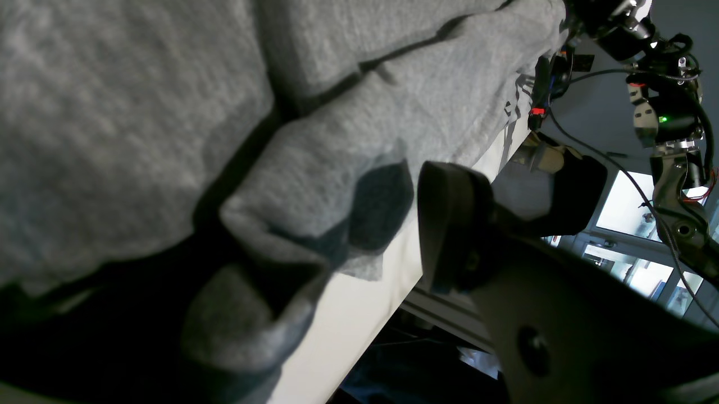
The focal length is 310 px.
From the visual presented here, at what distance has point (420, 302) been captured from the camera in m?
0.407

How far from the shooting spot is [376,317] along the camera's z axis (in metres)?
0.246

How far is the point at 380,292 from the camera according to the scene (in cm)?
24.0

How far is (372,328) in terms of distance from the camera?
0.804ft

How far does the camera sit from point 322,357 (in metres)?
0.190
